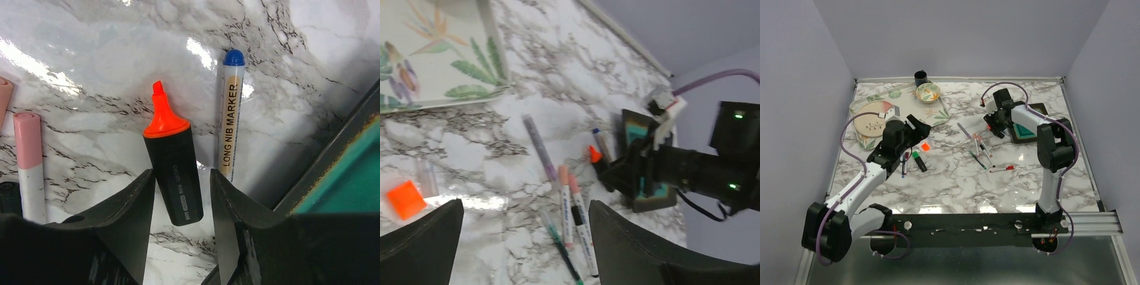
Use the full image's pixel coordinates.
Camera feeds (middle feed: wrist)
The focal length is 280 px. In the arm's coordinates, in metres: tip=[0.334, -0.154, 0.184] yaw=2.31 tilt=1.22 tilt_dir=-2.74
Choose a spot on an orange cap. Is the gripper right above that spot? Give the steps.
Orange cap: pixel (404, 198)
Spot straight below the gripper: (415, 217)
Offset right in the picture ~ -0.014 m
Offset up in the picture ~ 0.017 m
Picture right, in the arm's axes = (cos(yaw), sin(yaw)) = (cos(2.31), sin(2.31)) = (-0.674, 0.739)
Picture up, in the arm's axes = (-sin(yaw), cos(yaw)) = (-0.739, -0.674)
Move = offset right * picture right + offset up * picture up = -0.014 * (-0.674, 0.739) + 0.017 * (-0.739, -0.674) = (-0.003, -0.022) m
New position = tip + move = (0.334, -0.154) + (-0.003, -0.022) = (0.331, -0.176) m
Length of the move = sqrt((-0.003)**2 + (-0.022)**2) = 0.022 m
Lined up (within 0.02 m)? 0.022 >= 0.02, so no
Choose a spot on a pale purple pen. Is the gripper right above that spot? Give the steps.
Pale purple pen: pixel (540, 144)
Spot straight below the gripper: (415, 217)
Offset right in the picture ~ 0.161 m
Offset up in the picture ~ 0.109 m
Picture right, in the arm's axes = (cos(yaw), sin(yaw)) = (cos(2.31), sin(2.31)) = (-0.674, 0.739)
Picture up, in the arm's axes = (-sin(yaw), cos(yaw)) = (-0.739, -0.674)
Move = offset right * picture right + offset up * picture up = 0.161 * (-0.674, 0.739) + 0.109 * (-0.739, -0.674) = (-0.189, 0.046) m
New position = tip + move = (0.334, -0.154) + (-0.189, 0.046) = (0.145, -0.108) m
Length of the move = sqrt((-0.189)**2 + 0.046**2) = 0.195 m
Lined up (within 0.02 m)? 0.195 >= 0.02, so no
